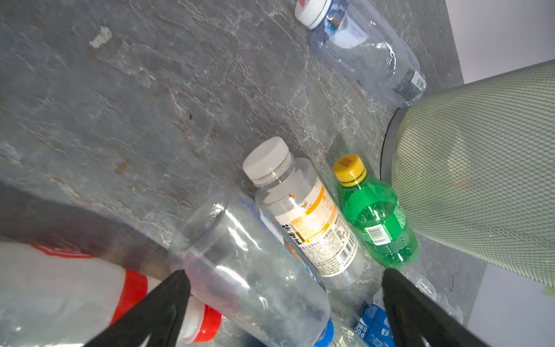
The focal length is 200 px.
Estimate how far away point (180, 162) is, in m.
0.156
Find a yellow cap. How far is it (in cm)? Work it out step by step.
Pixel: (350, 169)
Edge pixels: (342, 156), (356, 184)
Span in the image = √((356 - 342)² + (184 - 156)²) = 31 px
True span ≈ 3.1 cm
Distance from the camera = focal length × true span / span in the image = 200 × 3.1 / 31 = 20.0 cm
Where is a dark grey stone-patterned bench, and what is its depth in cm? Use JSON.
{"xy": [135, 105], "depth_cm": 13.9}
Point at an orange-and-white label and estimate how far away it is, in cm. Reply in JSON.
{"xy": [303, 219], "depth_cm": 15.4}
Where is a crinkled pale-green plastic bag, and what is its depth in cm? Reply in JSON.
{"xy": [480, 180], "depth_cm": 20.1}
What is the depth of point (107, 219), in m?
0.136
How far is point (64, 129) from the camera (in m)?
0.122
